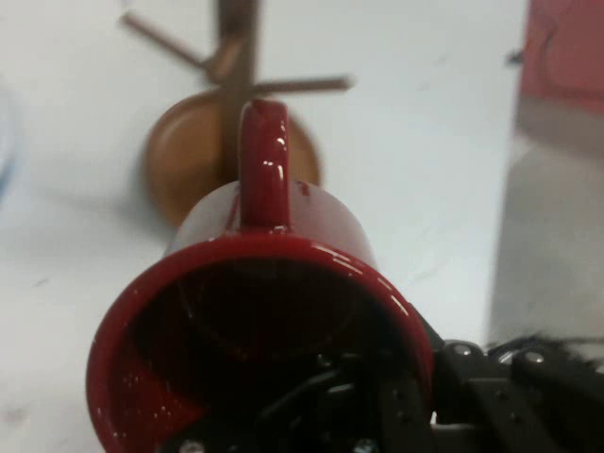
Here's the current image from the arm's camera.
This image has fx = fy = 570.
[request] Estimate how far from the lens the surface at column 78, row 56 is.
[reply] About 0.504 m.
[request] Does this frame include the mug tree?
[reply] Yes.
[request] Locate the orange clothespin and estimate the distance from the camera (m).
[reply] I can't tell, because I don't see any orange clothespin.
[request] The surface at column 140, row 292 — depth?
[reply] About 0.128 m.
